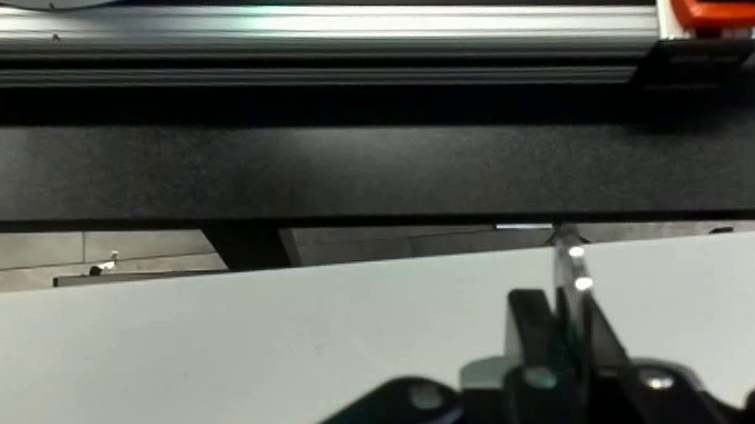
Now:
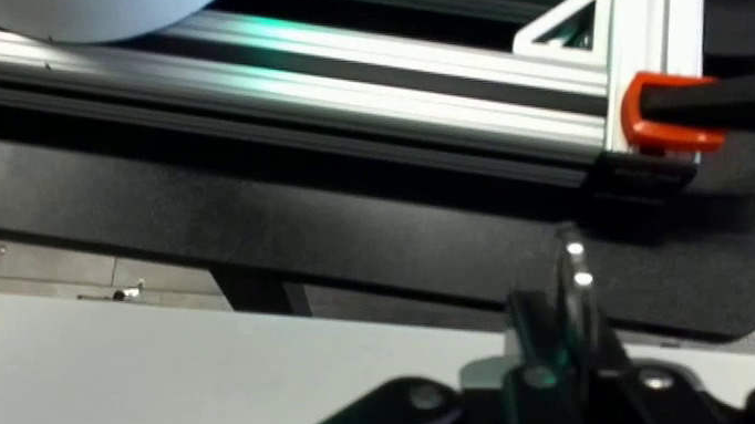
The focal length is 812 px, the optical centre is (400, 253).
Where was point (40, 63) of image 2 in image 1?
[44, 35]
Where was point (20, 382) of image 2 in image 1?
[106, 379]
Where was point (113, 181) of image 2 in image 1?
[140, 151]
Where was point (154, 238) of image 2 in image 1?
[198, 205]
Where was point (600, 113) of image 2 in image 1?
[647, 1]
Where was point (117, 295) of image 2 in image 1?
[93, 270]
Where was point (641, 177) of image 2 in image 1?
[699, 62]
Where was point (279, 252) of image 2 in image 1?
[332, 200]
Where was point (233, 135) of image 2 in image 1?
[259, 83]
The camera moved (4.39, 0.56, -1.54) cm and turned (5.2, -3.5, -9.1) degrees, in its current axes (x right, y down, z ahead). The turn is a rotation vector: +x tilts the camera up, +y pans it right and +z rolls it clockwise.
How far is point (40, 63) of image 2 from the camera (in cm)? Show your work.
Same point in image 1: (44, 35)
Lens distortion: small
With the camera's turn undone = (44, 35) rotated by (-5.2, 3.5, 9.1) degrees = (140, 69)
Shift in x = 140 - 40 = 100 px
Pixels from centre = 140 - 400 = -260 px
Depth = (focal length * move right - pixels from centre * move ahead) / shift = (812 * 4.39 - (-260) * (-1.54)) / 100 = (3564.68 - 400.4) / 100 = 3164.28 / 100 = 31.6 cm
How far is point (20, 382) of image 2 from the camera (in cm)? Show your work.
Same point in image 1: (106, 379)
Lens distortion: small
With the camera's turn undone = (106, 379) rotated by (-5.2, 3.5, 9.1) degrees = (135, 408)
Shift in x = 135 - 20 = 115 px
Pixels from centre = 135 - 400 = -265 px
Depth = (focal length * move right - pixels from centre * move ahead) / shift = (812 * 4.39 - (-265) * (-1.54)) / 115 = (3564.68 - 408.1) / 115 = 3156.58 / 115 = 27.4 cm
